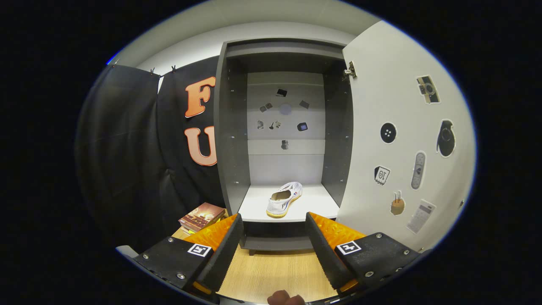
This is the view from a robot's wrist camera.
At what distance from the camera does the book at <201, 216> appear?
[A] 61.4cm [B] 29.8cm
A
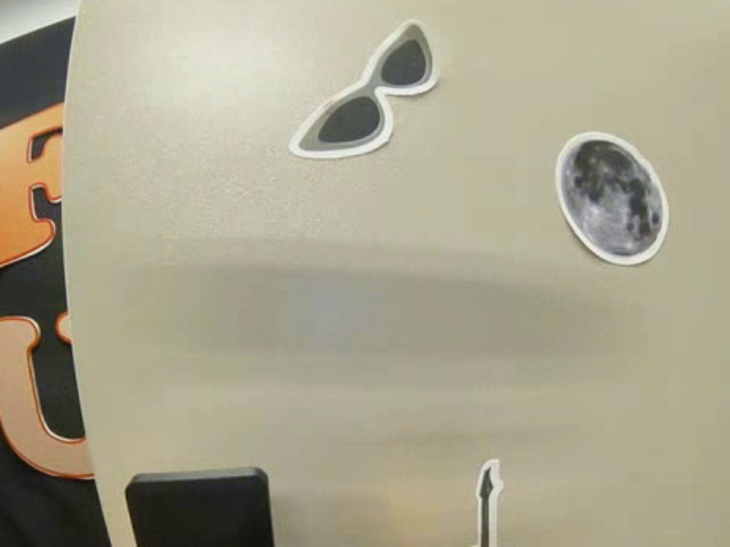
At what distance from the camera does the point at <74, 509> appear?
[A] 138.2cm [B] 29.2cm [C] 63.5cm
C
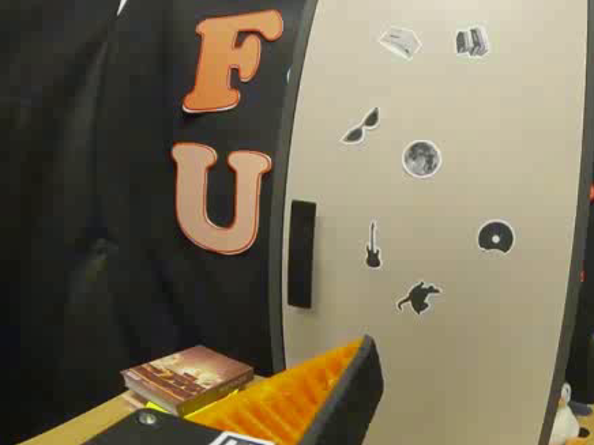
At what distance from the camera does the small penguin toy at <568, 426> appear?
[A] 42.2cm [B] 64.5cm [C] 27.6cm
B
